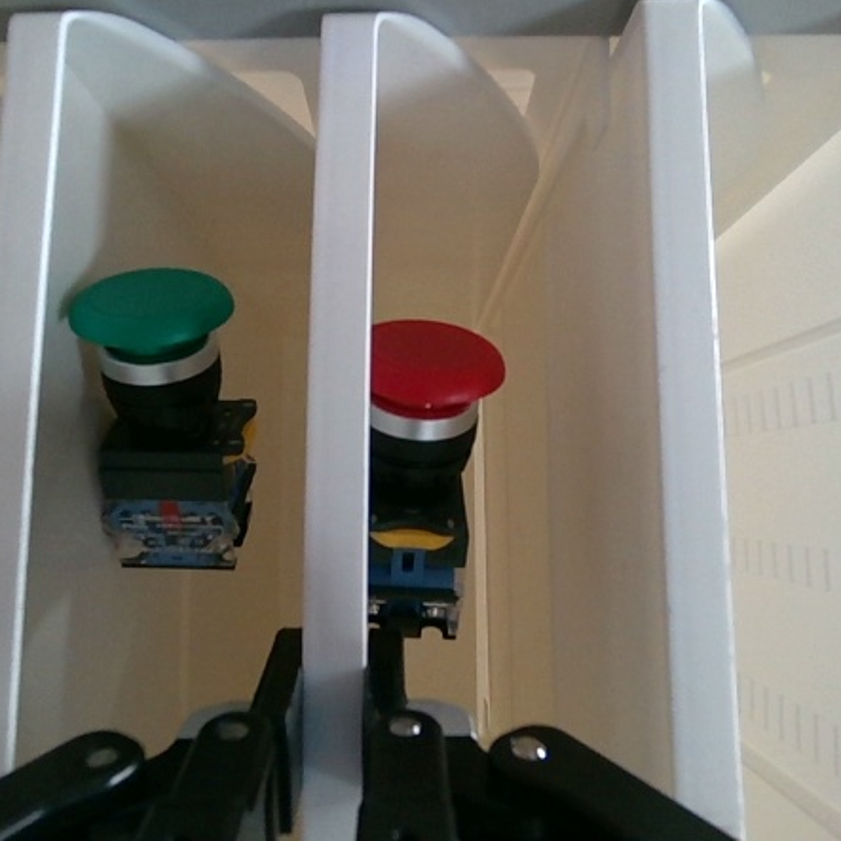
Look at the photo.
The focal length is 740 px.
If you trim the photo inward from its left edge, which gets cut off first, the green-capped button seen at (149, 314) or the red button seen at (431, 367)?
the green-capped button
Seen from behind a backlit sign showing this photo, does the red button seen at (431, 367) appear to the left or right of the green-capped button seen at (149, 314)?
left
